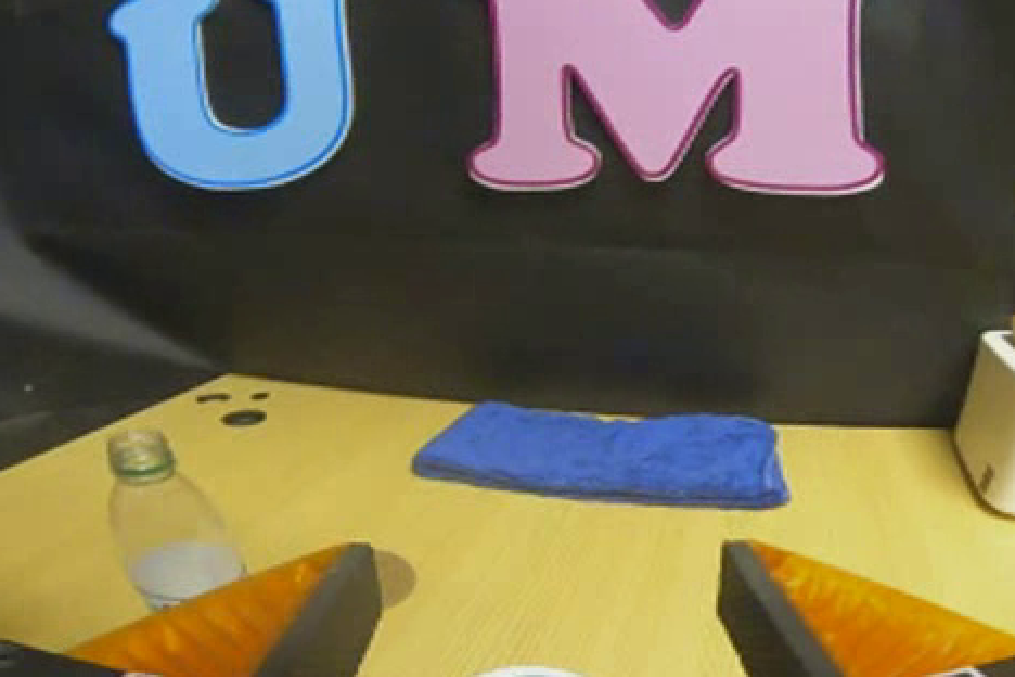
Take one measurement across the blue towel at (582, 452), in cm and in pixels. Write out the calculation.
Real span ≈ 34.0 cm
Edge pixels: (429, 444), (777, 464)
Span in the image = √((777 - 429)² + (464 - 444)²) = 349 px
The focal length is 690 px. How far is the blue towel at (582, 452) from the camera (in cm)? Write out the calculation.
Distance = focal length · real span / span in the image = 690 · 34.0 / 349 = 67.2 cm
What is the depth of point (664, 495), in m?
0.597
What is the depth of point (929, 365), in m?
0.653
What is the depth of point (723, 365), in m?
0.713
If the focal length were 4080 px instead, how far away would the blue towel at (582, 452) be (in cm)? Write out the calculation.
Distance = focal length · real span / span in the image = 4080 · 34.0 / 349 = 397.5 cm
